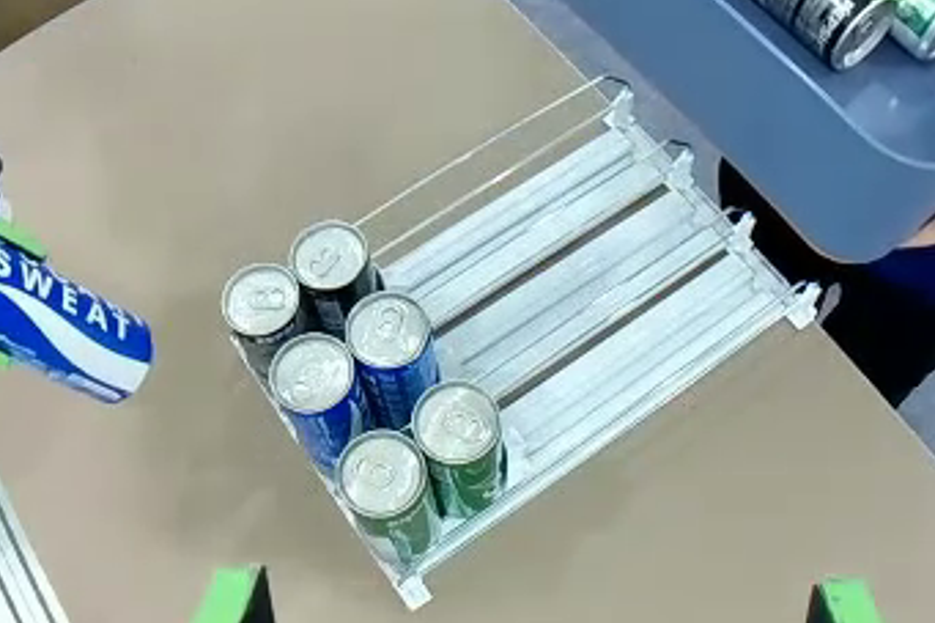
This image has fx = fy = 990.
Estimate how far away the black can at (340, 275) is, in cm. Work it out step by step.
Actual size ≈ 4.8 cm
Endpoints: (302, 291), (371, 263)
Size in the image = √((371 − 302)² + (291 − 263)²) = 74 px
Depth = focal length × actual size / size in the image = 990 × 4.8 / 74 = 64.2 cm
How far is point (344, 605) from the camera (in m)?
0.658
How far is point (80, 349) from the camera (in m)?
0.471
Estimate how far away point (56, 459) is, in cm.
70.1
